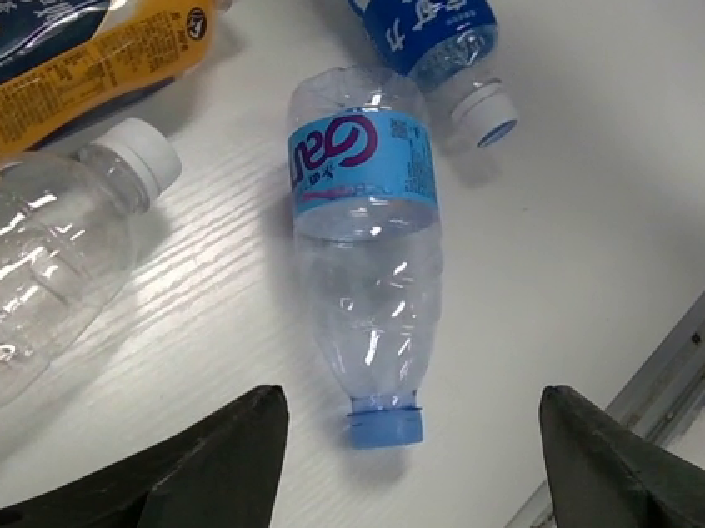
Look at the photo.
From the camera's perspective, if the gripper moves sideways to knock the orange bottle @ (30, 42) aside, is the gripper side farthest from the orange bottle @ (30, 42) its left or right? Right
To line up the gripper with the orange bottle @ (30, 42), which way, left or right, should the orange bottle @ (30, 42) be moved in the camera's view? Right
